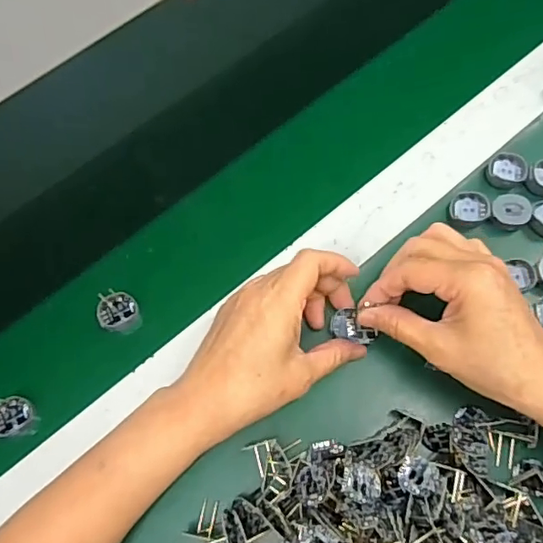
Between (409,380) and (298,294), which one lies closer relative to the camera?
(298,294)

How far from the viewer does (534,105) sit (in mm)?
428

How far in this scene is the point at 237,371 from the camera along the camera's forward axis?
1.031 feet

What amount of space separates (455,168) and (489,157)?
1.13 inches

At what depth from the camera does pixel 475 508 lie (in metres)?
0.314

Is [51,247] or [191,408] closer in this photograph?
[191,408]

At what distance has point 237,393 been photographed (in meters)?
0.311

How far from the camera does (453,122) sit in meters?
0.432

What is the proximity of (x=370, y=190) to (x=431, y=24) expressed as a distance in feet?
0.611

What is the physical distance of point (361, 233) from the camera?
407mm

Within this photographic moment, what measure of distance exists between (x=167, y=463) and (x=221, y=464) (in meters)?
0.065

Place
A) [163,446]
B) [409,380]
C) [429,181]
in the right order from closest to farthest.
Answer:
1. [163,446]
2. [409,380]
3. [429,181]

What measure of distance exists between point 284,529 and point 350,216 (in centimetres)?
22.8

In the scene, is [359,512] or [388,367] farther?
[388,367]

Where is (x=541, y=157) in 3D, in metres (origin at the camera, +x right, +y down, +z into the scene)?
(0.215, -0.091, 0.406)

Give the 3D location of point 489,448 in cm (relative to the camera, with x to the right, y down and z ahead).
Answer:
(14.5, 11.8, 34.6)

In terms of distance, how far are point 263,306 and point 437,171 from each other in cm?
19.9

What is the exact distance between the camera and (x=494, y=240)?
0.399 meters

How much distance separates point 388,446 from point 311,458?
52 mm

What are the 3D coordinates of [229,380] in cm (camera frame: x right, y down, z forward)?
(-2.5, 6.5, 31.3)

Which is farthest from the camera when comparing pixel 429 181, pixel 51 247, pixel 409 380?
pixel 51 247

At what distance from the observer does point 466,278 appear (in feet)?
0.976

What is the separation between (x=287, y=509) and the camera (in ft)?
1.100
